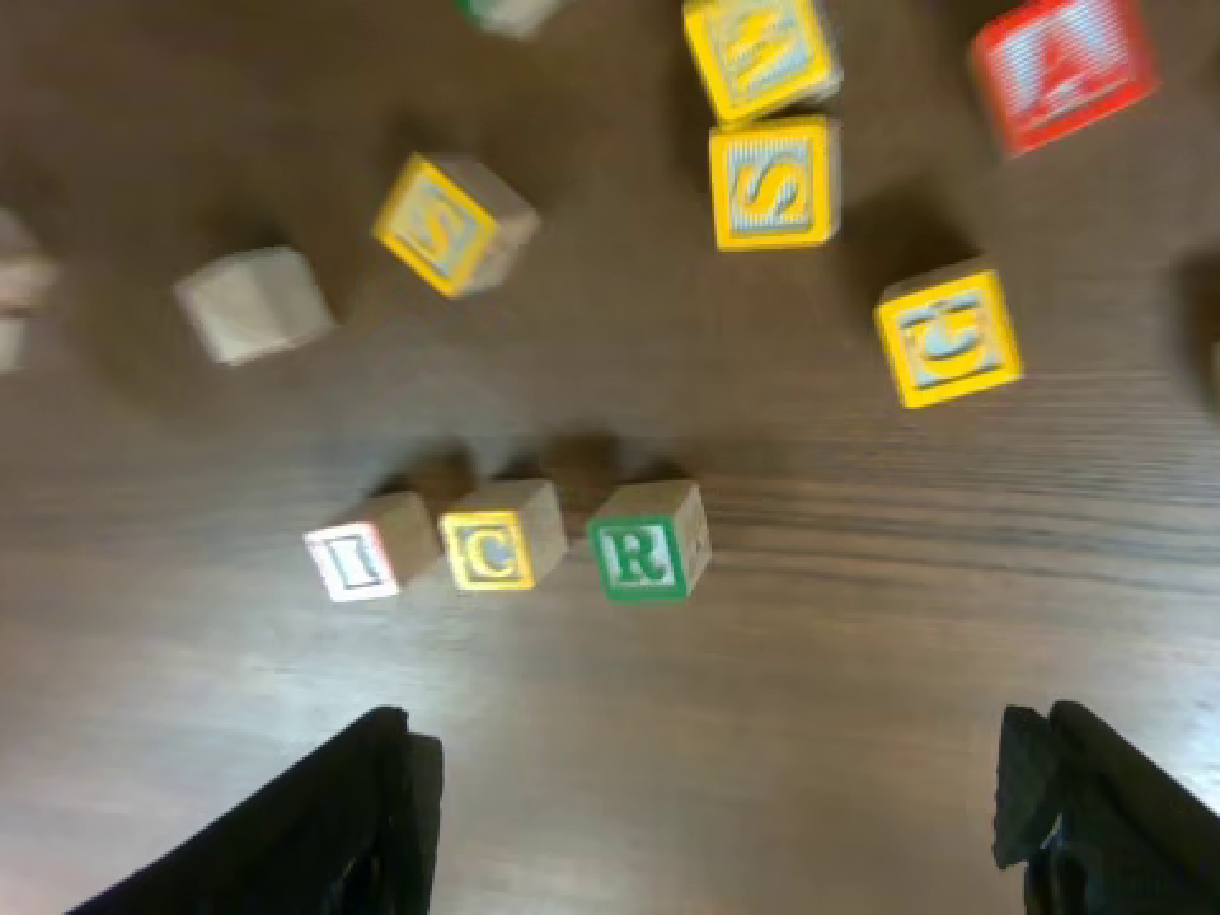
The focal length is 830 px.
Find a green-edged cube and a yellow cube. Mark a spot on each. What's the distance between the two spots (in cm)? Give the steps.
Green-edged cube: pixel (649, 529), depth: about 26.4 cm
Yellow cube: pixel (944, 316), depth: about 21.5 cm
Offset in the image plane: about 9.9 cm
Depth offset = 26.4 - 21.5 = 4.9 cm
Distance = sqrt(offset in the image plane^2 + depth offset^2) = sqrt(9.9^2 + 4.9^2) = 11.0 cm
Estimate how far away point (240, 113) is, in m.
0.289
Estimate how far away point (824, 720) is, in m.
0.306
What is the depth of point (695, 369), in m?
0.273
